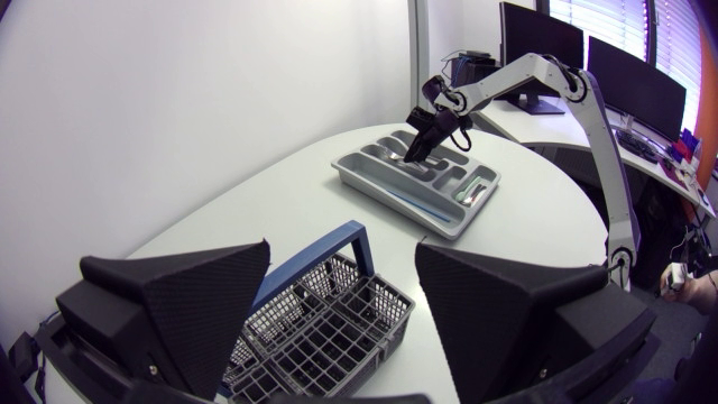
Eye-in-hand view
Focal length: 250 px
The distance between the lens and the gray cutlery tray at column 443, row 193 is 52.5 cm.
